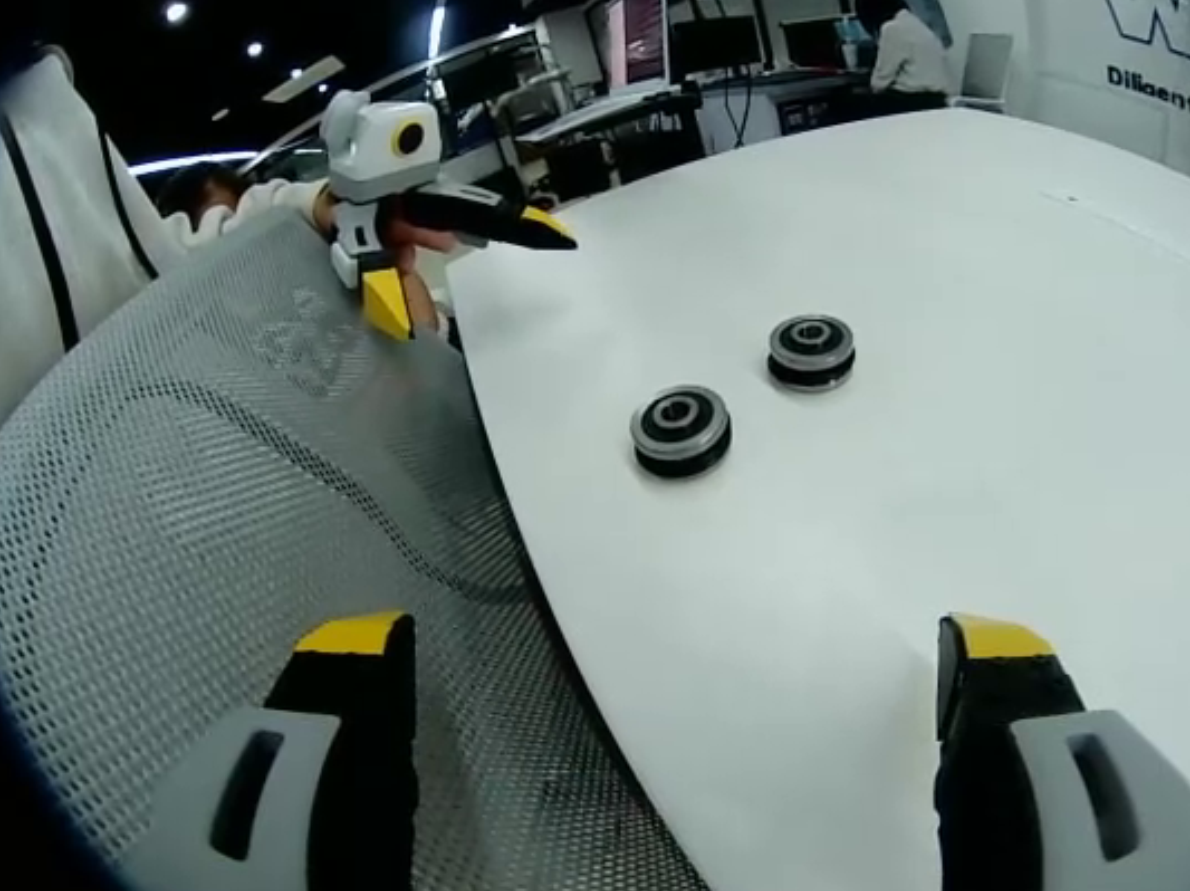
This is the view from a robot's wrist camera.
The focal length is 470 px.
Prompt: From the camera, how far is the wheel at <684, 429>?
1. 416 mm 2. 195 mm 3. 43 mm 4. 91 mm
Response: 2. 195 mm

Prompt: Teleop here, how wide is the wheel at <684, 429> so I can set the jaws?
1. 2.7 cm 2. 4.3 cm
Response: 2. 4.3 cm

